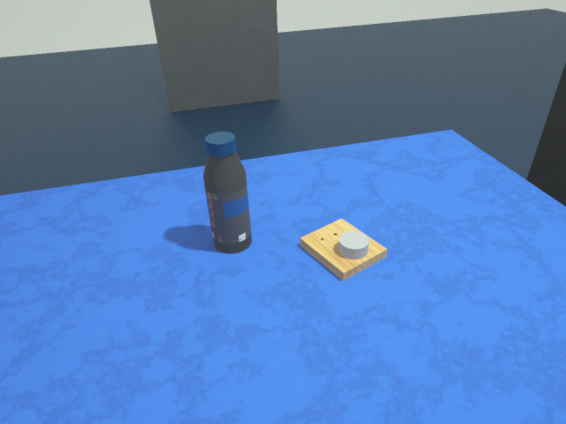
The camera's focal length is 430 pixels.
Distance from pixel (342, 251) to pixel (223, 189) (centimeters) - 14.1 centimeters
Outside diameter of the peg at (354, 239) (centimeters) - 3.2 centimeters
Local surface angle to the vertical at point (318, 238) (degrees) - 89 degrees
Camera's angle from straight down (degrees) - 56 degrees
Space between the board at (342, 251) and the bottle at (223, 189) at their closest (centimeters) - 5.6 centimeters
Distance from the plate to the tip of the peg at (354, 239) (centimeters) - 1.4 centimeters
